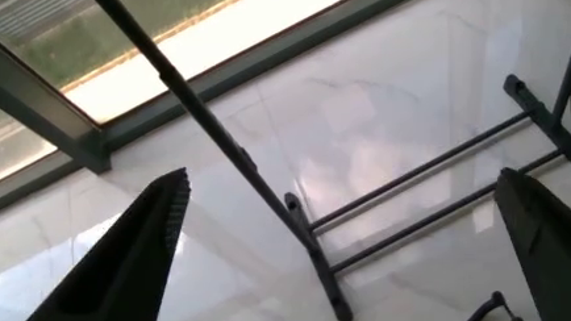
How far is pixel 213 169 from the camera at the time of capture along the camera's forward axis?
138.6 cm

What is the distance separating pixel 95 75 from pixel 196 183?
19.24 inches

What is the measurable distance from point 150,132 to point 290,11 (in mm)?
638

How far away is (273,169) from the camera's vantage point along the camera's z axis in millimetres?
1327

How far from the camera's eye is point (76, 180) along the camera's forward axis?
1537mm

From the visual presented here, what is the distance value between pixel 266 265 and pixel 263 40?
2.580 feet

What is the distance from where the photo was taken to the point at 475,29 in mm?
1350

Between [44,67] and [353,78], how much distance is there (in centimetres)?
96.1

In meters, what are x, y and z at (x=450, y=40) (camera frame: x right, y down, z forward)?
(0.520, -0.377, 1.359)

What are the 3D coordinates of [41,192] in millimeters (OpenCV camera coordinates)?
(-872, 118, 1565)

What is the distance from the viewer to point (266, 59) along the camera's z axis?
1498mm

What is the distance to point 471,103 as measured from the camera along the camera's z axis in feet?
4.044

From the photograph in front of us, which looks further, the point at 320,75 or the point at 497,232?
the point at 320,75

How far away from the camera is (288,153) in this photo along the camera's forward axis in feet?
4.393

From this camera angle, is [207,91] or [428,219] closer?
[428,219]

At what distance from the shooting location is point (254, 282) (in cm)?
114.4

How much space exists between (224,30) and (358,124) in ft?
1.808

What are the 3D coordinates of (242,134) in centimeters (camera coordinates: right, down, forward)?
(-13.9, -8.1, 142.6)

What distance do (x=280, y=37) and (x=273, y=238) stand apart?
2.321 ft

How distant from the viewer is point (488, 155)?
1.151m

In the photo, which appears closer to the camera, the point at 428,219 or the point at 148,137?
the point at 428,219
